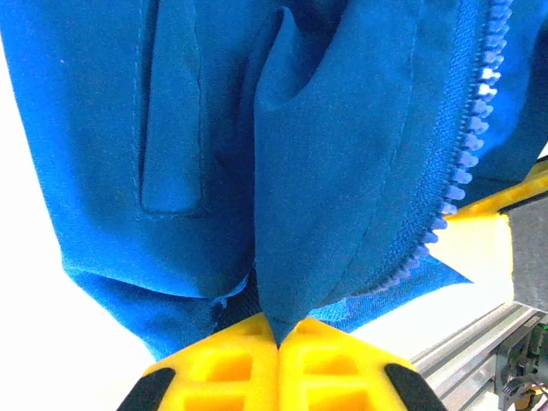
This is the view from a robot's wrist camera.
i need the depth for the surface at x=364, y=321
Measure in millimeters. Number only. 179
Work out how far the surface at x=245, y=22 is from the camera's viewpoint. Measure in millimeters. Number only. 94
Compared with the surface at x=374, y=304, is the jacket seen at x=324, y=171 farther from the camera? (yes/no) no
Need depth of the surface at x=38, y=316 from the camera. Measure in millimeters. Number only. 89
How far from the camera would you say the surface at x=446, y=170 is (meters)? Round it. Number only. 0.08
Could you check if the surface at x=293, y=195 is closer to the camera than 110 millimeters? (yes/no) yes
